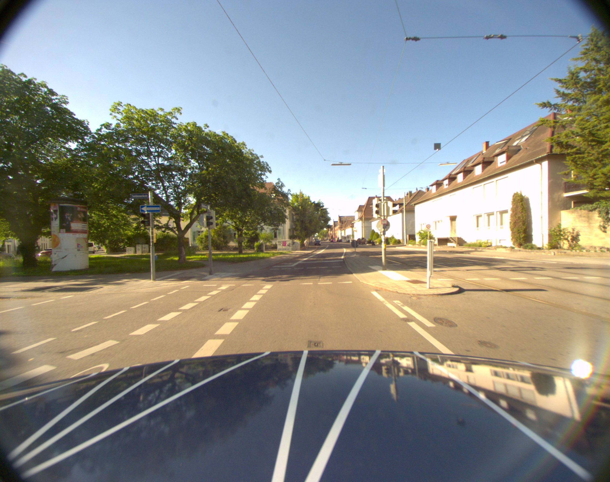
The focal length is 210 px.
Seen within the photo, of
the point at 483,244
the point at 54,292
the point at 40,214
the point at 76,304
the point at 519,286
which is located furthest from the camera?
the point at 483,244

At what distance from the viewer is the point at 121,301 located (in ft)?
21.1

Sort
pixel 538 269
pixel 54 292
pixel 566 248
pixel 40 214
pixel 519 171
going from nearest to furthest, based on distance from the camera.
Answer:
pixel 54 292 < pixel 538 269 < pixel 40 214 < pixel 566 248 < pixel 519 171

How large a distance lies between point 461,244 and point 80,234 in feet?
110

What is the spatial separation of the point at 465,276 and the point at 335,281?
5165 mm

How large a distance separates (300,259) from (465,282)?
1340 cm

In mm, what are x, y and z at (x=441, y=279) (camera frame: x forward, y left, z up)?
(8262, -5234, -1372)

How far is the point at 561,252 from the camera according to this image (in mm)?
14993

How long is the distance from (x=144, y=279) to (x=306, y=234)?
30272 millimetres

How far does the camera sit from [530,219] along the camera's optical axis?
714 inches

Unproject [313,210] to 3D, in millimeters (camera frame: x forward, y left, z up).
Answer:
(49155, -1624, 7649)

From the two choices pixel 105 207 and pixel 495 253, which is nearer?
pixel 105 207

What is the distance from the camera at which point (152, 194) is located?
1426 cm

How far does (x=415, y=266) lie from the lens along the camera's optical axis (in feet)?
38.4

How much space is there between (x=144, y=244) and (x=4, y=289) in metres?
28.6

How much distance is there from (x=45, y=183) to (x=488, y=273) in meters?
27.2

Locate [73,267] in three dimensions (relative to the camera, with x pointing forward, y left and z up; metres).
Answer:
(11.61, 12.64, -1.30)

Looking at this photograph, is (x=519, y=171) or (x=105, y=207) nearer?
(x=105, y=207)

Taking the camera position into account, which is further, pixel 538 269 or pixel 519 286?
pixel 538 269

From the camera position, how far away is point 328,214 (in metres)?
52.2

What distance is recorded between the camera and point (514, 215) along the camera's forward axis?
726 inches

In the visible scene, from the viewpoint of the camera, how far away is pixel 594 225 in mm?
14656

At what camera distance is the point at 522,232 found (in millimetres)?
18045
